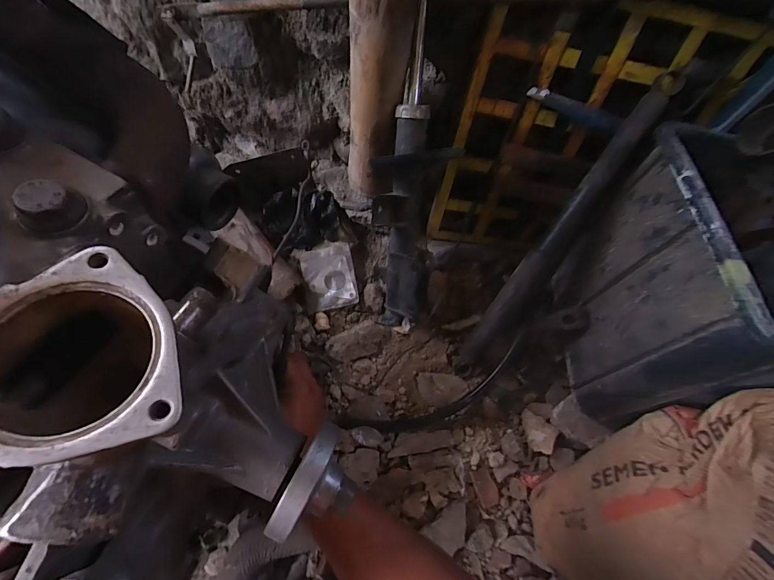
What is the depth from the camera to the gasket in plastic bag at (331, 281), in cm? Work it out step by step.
Edge pixels: (324, 243), (337, 308)
Real span parallel to the image plane ≈ 14.2 cm
Apparent span = sqrt((337 - 324)^2 + (308 - 243)^2) = 66 px
Focal length ≈ 360 px
Depth = focal length * real span / apparent span = 360 * 14.2 / 66 = 77.5 cm
